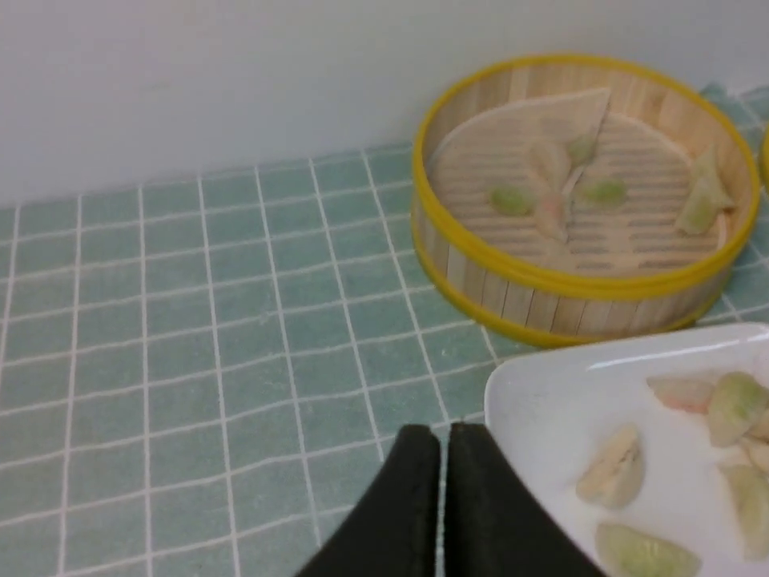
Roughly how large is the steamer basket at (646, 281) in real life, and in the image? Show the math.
Physical span ≈ 25.2 cm
Edge pixels: (413, 200), (758, 200)
Span in pixels = 758 - 413 = 345 px
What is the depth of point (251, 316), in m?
0.528
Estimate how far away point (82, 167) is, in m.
0.586
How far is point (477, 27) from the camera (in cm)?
59.6
